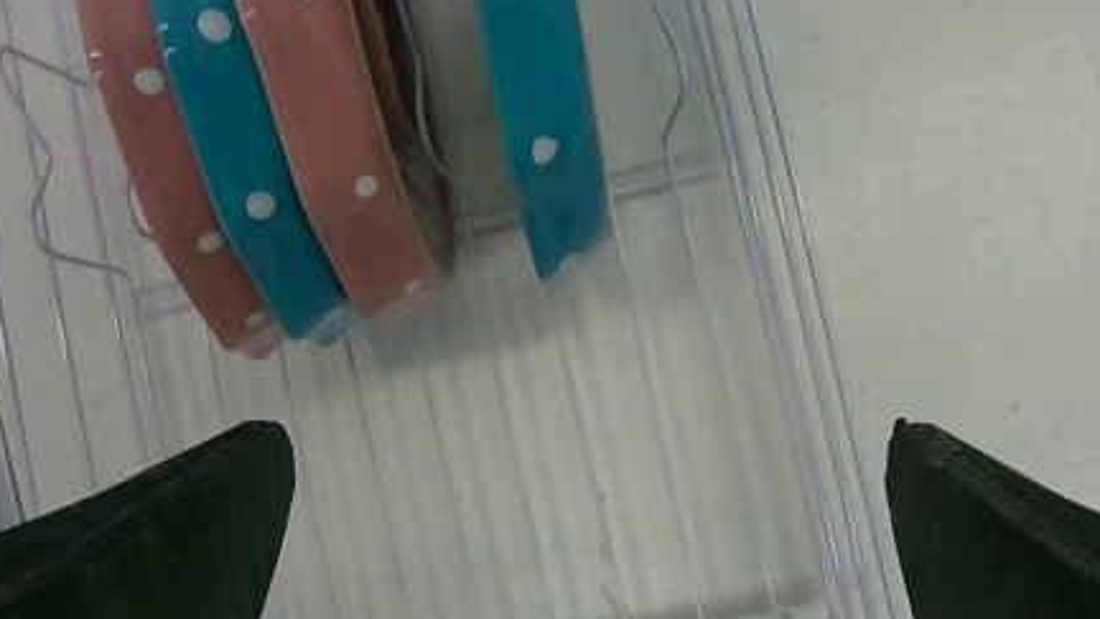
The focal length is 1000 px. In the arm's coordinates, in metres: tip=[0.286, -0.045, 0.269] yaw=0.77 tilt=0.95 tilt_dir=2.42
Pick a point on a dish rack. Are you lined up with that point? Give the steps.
Dish rack: at (569, 551)
Where the gripper would land, going straight down: (689, 410)
Gap right in the picture: about -0.051 m
Gap up in the picture: about -0.059 m
Picture right, in the arm's axes = (cos(yaw), sin(yaw)) = (cos(0.77), sin(0.77)) = (0.718, 0.696)
Picture up, in the arm's axes = (-sin(yaw), cos(yaw)) = (-0.696, 0.718)
Move = gap right * picture right + gap up * picture up = -0.051 * (0.718, 0.696) + (-0.059) * (-0.696, 0.718) = (0.004, -0.078) m
New position = tip + move = (0.286, -0.045) + (0.004, -0.078) = (0.290, -0.123) m
Distance to move = sqrt(0.004^2 + (-0.078)^2) = 0.078 m
Lined up (within 0.02 m)? 0.078 >= 0.02, so no
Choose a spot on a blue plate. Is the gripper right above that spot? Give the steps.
Blue plate: at (518, 14)
Where the gripper would land, going straight down: (689, 410)
Gap right in the picture: about -0.028 m
Gap up in the picture: about 0.099 m
Picture right, in the arm's axes = (cos(yaw), sin(yaw)) = (cos(0.77), sin(0.77)) = (0.718, 0.696)
Picture up, in the arm's axes = (-sin(yaw), cos(yaw)) = (-0.696, 0.718)
Move = gap right * picture right + gap up * picture up = -0.028 * (0.718, 0.696) + 0.099 * (-0.696, 0.718) = (-0.089, 0.052) m
New position = tip + move = (0.286, -0.045) + (-0.089, 0.052) = (0.197, 0.007) m
Distance to move = sqrt((-0.089)^2 + 0.052^2) = 0.103 m
Lined up (within 0.02 m)? 0.103 >= 0.02, so no
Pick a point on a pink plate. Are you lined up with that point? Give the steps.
Pink plate: at (314, 42)
Where the gripper would land, going straight down: (689, 410)
Gap right in the picture: about -0.080 m
Gap up in the picture: about 0.094 m
Picture right, in the arm's axes = (cos(yaw), sin(yaw)) = (cos(0.77), sin(0.77)) = (0.718, 0.696)
Picture up, in the arm's axes = (-sin(yaw), cos(yaw)) = (-0.696, 0.718)
Move = gap right * picture right + gap up * picture up = -0.080 * (0.718, 0.696) + 0.094 * (-0.696, 0.718) = (-0.123, 0.012) m
New position = tip + move = (0.286, -0.045) + (-0.123, 0.012) = (0.163, -0.033) m
Distance to move = sqrt((-0.123)^2 + 0.012^2) = 0.124 m
Lined up (within 0.02 m)? 0.124 >= 0.02, so no
